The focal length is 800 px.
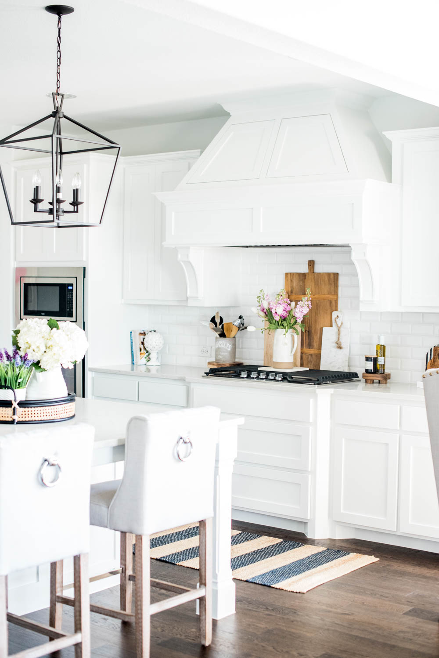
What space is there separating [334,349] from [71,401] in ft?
7.78

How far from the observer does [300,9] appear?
8.84 feet

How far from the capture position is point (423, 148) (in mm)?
4656

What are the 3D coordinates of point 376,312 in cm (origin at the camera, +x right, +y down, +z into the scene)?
(101, -11, 515)

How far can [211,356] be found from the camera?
19.4 feet

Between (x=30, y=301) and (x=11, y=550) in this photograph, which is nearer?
(x=11, y=550)

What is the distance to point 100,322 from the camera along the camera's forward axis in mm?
5805

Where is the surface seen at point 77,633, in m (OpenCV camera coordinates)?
(-0.49, 1.06, 2.77)

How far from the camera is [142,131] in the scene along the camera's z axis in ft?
20.1

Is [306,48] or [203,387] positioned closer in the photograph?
[306,48]

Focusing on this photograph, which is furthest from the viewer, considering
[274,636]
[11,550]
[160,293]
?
[160,293]

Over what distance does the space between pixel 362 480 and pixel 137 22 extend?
275 cm

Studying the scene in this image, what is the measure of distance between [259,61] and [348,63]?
1424 mm

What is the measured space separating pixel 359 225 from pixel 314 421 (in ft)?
3.82

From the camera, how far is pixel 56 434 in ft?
8.46

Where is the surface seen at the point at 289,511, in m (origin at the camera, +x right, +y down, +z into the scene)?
(0.42, 1.09, 4.80)

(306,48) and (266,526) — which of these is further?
(266,526)

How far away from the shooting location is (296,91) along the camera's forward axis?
16.2 ft

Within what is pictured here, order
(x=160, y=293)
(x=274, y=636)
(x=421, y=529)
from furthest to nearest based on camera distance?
(x=160, y=293) → (x=421, y=529) → (x=274, y=636)

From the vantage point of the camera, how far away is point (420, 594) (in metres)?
3.80

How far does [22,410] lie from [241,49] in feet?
7.18

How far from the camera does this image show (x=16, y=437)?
248 cm

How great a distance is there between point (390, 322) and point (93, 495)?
264 cm
